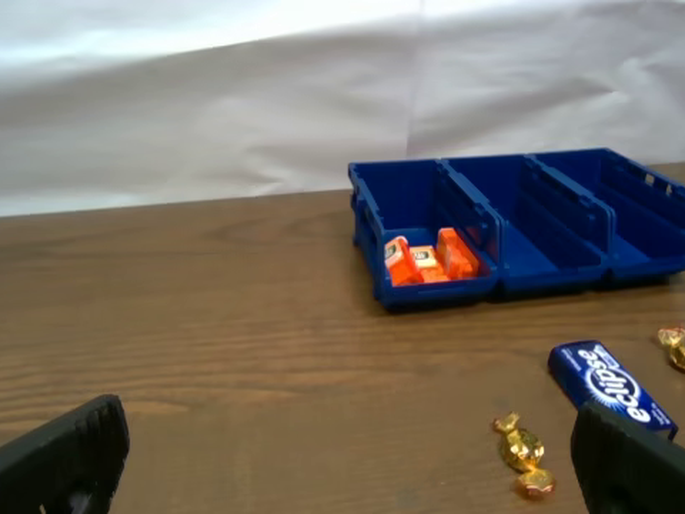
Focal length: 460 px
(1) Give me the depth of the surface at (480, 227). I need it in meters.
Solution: 0.392 meters
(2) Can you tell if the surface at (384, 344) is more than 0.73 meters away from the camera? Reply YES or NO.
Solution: NO
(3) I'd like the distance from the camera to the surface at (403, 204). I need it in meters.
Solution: 0.509 meters
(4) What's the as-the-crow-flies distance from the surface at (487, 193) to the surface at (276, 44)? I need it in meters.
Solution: 0.290 meters
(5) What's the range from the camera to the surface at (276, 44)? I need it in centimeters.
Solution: 51.9 centimeters
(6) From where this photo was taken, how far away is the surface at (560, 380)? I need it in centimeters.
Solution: 32.5 centimeters
